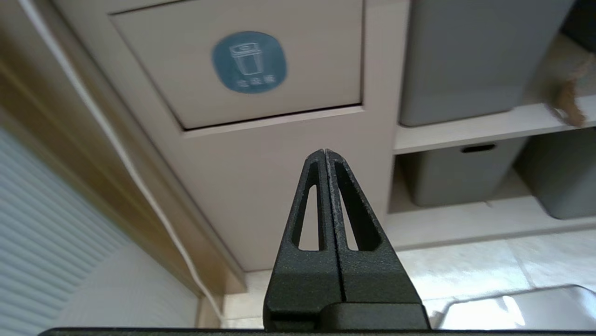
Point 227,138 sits 50cm from the camera.
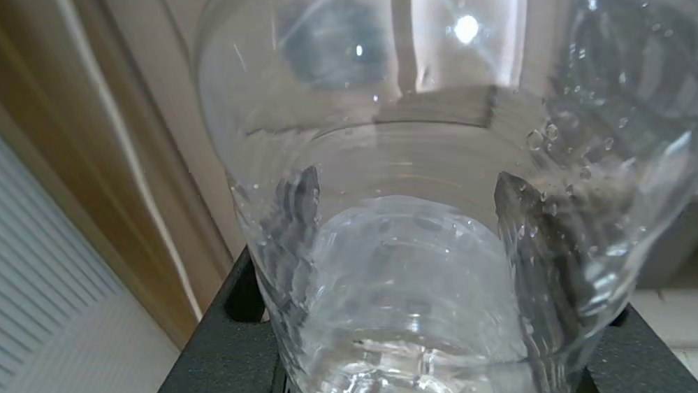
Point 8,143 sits 40cm from the camera.
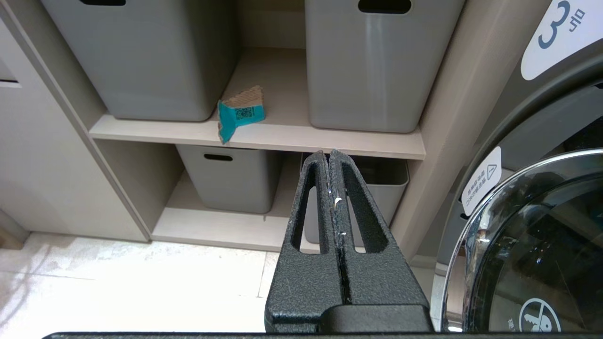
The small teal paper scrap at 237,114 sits 65cm from the camera.
